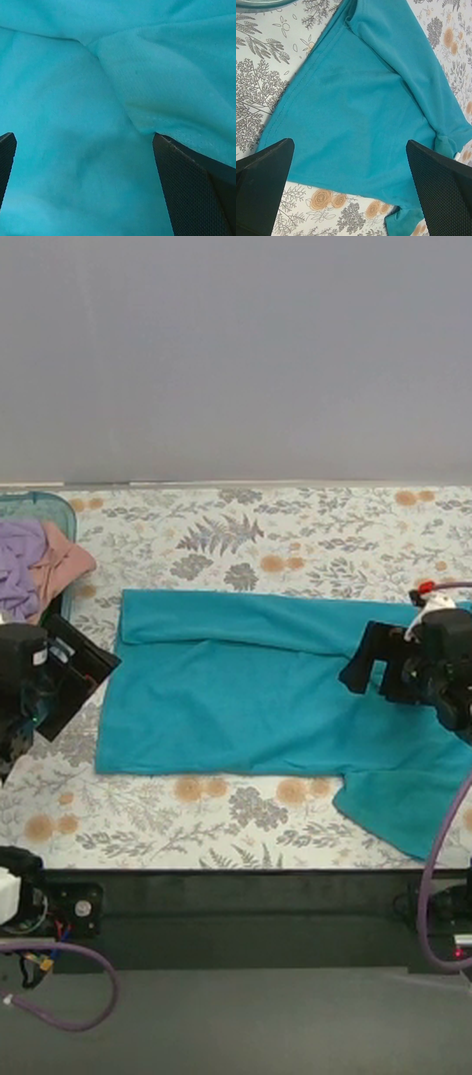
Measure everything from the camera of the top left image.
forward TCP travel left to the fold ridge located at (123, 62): 4.4cm
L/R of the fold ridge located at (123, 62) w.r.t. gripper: right
